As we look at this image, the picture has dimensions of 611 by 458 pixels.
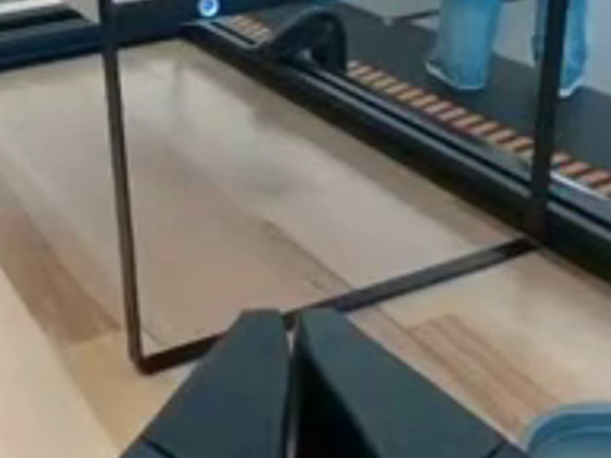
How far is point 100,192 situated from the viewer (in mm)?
546

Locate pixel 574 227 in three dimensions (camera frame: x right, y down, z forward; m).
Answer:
(0.122, -0.001, 0.486)

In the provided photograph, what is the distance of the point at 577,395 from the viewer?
0.394 m

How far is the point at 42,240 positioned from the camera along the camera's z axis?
1.636 ft

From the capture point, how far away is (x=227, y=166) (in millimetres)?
578

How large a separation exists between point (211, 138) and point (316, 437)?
53.5cm

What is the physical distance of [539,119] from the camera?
47.9 centimetres

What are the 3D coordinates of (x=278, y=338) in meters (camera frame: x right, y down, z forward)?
(-0.003, 0.010, 0.095)

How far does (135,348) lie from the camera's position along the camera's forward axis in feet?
1.315

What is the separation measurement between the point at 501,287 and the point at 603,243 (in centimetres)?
5.3

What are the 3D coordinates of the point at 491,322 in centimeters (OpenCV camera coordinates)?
(7.5, 3.8, 43.7)

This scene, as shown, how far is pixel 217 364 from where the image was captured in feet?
0.292

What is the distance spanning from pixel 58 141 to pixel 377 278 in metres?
0.239

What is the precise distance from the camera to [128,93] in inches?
26.77

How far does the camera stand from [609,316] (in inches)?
17.50
